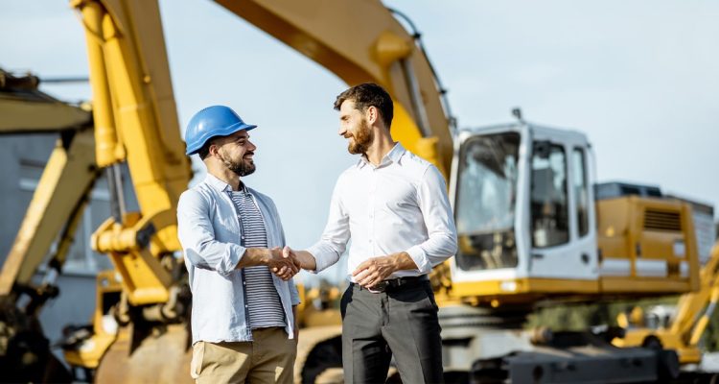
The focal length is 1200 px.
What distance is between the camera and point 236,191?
4625 mm

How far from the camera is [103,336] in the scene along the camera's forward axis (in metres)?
11.4

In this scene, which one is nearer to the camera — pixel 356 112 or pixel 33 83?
pixel 356 112

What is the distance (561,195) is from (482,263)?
1113mm

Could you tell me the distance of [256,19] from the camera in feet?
32.6

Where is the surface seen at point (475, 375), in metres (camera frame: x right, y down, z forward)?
(1.10, 1.73, 11.24)

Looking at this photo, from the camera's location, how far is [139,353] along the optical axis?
34.1ft

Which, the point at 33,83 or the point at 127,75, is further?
the point at 33,83

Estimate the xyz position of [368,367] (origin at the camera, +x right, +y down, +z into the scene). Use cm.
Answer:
(3, 67, 455)

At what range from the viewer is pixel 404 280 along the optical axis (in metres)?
4.51

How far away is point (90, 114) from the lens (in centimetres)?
1321

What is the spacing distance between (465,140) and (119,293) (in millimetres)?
3955

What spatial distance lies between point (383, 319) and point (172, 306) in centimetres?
571

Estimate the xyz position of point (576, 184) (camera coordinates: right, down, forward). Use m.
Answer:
(2.07, -0.07, 11.37)

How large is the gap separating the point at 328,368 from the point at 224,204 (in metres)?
6.02

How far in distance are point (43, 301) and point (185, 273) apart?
322 centimetres

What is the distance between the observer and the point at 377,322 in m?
4.52

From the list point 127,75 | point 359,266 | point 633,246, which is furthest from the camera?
point 633,246

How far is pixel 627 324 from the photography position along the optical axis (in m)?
16.0

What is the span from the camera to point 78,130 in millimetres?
13102

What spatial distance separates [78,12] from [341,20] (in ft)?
7.74

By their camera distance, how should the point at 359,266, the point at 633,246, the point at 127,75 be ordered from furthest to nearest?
the point at 633,246 → the point at 127,75 → the point at 359,266

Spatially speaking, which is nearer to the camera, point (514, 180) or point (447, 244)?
point (447, 244)
